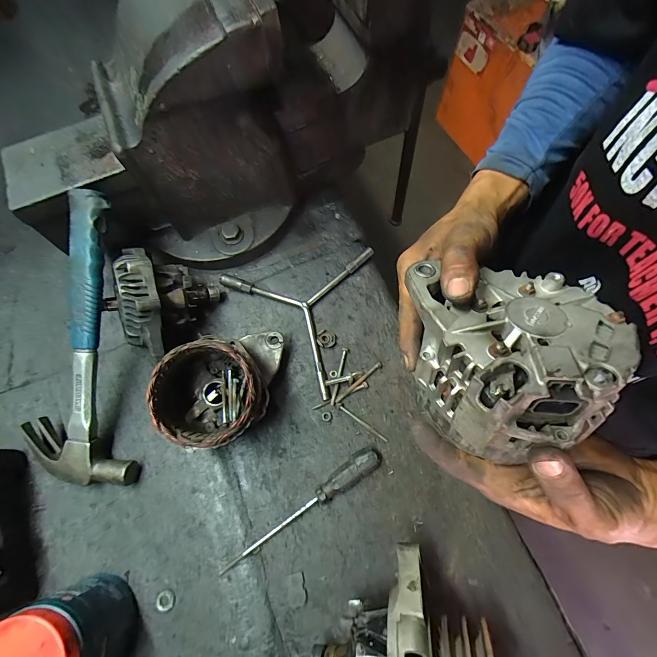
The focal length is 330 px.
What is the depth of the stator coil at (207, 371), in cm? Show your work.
Edges: (145, 396), (269, 396)
True size parallel to the image plane ≈ 13.1 cm
Apparent size = 269 − 145 = 124 px
Depth = focal length × true size / apparent size = 330 × 13.1 / 124 = 34.9 cm
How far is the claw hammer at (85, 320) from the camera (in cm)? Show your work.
Edges: (70, 190), (104, 483)
True size parallel to the image plane ≈ 34.5 cm
Apparent size = √((104 − 70)² + (483 − 190)²) = 295 px
Depth = focal length × true size / apparent size = 330 × 34.5 / 295 = 38.6 cm
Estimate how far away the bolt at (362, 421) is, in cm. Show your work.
Edges: (337, 404), (388, 442)
True size parallel to the image plane ≈ 7.9 cm
Apparent size = √((388 − 337)² + (442 − 404)²) = 64 px
Depth = focal length × true size / apparent size = 330 × 7.9 / 64 = 40.7 cm
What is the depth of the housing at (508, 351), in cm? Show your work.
Edges: (416, 363), (639, 363)
True size parallel to the image plane ≈ 16.9 cm
Apparent size = 639 − 416 = 223 px
Depth = focal length × true size / apparent size = 330 × 16.9 / 223 = 25.0 cm
